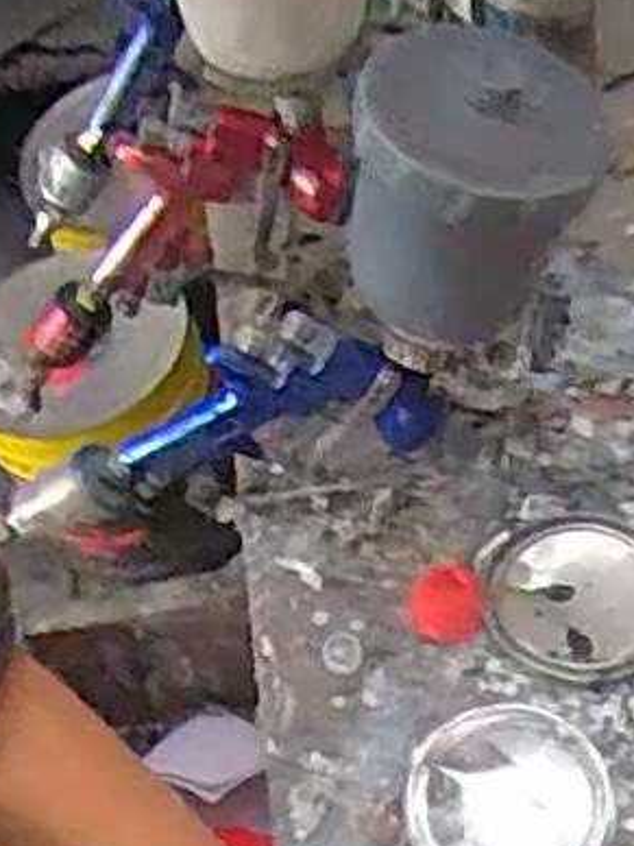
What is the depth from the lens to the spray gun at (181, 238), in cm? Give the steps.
Opposite edges: (21, 341), (337, 147)
Physical size parallel to the image plane ≈ 22.2 cm
Apparent size = √((337 − 21)² + (341 − 147)²) = 371 px
Focal length ≈ 1300 px
Depth = focal length × physical size ÷ apparent size = 1300 × 22.2 ÷ 371 = 77.8 cm
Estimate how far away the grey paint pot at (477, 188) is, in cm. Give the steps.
Opposite edges: (471, 24), (471, 350)
Physical size parallel to the image plane ≈ 13.9 cm
Apparent size = 350 − 24 = 326 px
Depth = focal length × physical size ÷ apparent size = 1300 × 13.9 ÷ 326 = 55.4 cm
